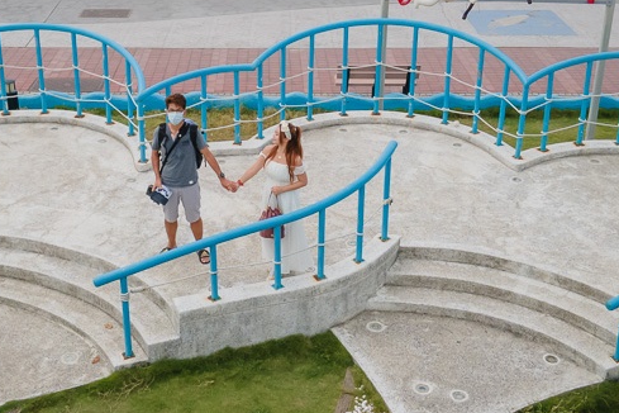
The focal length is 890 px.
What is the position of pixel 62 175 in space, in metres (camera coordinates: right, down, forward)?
(-2.93, -0.37, 10.50)

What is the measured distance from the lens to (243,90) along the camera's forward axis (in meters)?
14.7

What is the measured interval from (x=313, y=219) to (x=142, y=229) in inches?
74.5

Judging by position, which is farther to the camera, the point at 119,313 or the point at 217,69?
the point at 217,69

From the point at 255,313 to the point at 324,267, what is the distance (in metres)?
0.83

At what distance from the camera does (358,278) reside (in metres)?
8.54

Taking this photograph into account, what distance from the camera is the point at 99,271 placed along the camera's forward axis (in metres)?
8.88

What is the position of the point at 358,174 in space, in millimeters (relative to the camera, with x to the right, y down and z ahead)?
(574, -383, 10487)

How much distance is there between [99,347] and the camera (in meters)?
8.21

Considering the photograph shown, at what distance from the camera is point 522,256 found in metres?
8.95

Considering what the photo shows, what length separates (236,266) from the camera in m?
8.59

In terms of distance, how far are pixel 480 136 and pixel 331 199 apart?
4.05m

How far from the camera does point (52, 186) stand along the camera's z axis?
1022 centimetres

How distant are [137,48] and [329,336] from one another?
31.4 feet

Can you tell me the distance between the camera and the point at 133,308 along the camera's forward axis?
8509 millimetres

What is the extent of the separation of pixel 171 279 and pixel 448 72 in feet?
15.9

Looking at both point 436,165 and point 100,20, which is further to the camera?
point 100,20

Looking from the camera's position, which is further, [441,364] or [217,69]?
[217,69]

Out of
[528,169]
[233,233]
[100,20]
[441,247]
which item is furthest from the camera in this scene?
[100,20]

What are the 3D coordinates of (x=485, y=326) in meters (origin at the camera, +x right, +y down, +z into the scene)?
(1.65, 1.12, 8.64)

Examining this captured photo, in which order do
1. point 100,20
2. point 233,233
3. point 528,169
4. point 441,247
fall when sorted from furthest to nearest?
point 100,20, point 528,169, point 441,247, point 233,233

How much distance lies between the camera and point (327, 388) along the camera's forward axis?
788cm

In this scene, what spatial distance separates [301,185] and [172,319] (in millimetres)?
1693
